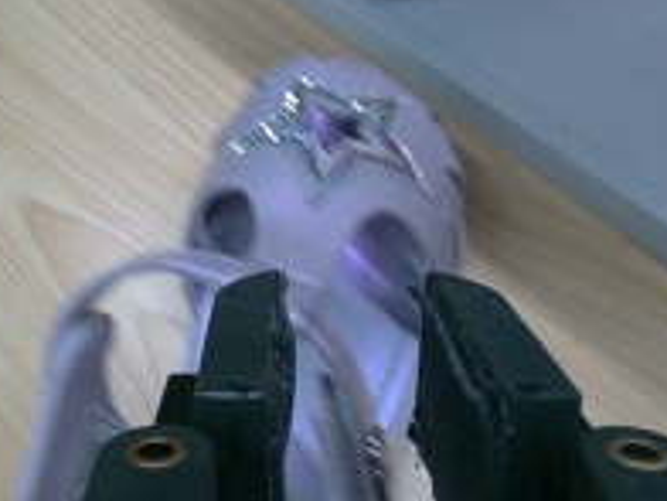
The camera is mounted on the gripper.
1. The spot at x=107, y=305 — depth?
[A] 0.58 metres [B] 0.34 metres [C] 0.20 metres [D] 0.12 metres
C
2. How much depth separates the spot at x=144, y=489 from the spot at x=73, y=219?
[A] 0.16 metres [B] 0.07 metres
A
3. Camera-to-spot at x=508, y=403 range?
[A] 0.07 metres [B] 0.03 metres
A
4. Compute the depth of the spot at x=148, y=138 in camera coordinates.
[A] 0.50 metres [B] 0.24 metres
B
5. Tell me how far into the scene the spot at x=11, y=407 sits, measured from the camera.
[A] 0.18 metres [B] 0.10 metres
A
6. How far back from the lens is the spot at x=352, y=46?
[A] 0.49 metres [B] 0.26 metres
B
